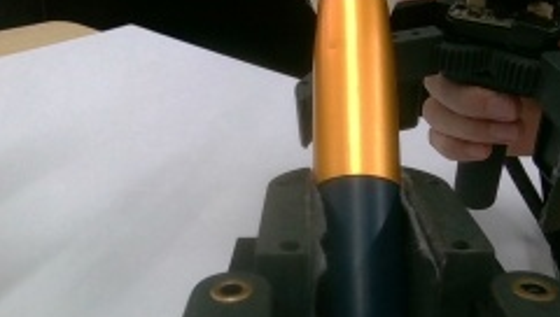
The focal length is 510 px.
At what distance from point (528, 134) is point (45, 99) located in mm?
358

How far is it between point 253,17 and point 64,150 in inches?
28.95

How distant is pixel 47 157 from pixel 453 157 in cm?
25.8

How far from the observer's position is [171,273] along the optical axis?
26.8cm

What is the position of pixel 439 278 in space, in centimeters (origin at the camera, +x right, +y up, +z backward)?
(2.1, -1.6, -6.4)

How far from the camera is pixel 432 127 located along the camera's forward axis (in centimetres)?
25.0

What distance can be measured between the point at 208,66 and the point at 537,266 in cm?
38.2

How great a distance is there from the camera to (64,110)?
16.03 inches

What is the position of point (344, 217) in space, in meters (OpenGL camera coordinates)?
(0.010, -0.009, -0.080)

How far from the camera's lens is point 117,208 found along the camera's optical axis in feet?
1.01

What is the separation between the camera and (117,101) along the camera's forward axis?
1.448ft

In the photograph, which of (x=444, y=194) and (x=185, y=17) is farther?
(x=185, y=17)

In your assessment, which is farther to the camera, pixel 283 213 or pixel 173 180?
pixel 173 180

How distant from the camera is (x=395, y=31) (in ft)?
0.76

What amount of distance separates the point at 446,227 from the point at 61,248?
0.807 ft

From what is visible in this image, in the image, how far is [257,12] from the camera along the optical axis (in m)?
1.02

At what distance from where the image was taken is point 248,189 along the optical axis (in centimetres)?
35.8

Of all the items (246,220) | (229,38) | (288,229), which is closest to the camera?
(288,229)

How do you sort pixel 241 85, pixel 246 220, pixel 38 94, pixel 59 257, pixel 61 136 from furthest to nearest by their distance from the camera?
1. pixel 241 85
2. pixel 38 94
3. pixel 61 136
4. pixel 246 220
5. pixel 59 257

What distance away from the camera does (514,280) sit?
0.203 ft

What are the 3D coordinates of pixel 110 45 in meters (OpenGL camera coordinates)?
(-0.182, 0.122, -0.561)

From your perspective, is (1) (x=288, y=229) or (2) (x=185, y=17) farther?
(2) (x=185, y=17)

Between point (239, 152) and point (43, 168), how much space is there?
0.460 ft
